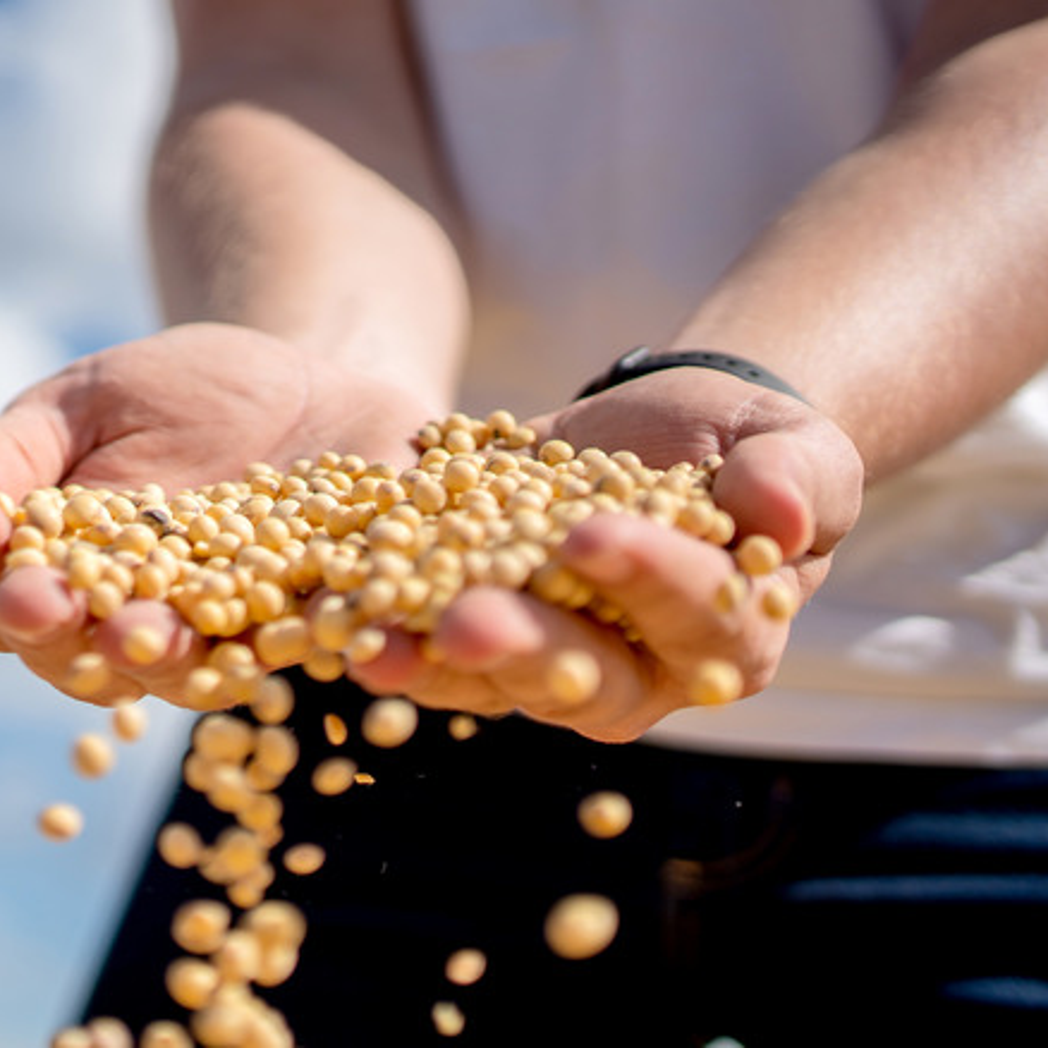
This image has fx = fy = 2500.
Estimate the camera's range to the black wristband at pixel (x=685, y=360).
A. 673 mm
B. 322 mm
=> A.
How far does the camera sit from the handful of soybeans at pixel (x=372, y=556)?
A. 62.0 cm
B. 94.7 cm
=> A.
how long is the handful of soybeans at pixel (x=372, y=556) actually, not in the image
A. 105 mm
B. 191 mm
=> B.
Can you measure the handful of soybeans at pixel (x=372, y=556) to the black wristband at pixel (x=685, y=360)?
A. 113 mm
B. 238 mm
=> A.
